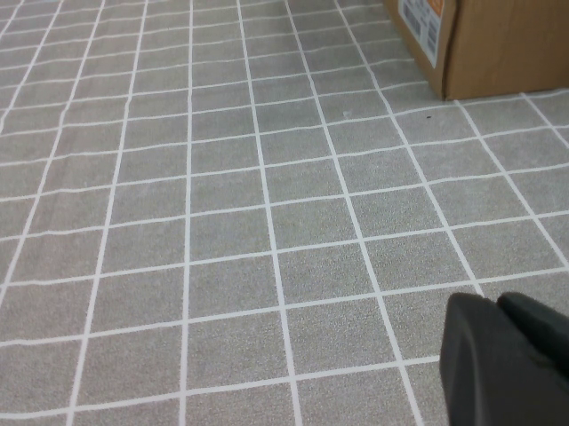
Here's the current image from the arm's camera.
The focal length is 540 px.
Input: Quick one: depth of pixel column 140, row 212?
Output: 33.3 cm
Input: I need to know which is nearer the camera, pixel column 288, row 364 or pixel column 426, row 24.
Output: Pixel column 288, row 364
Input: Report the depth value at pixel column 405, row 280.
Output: 27.6 cm
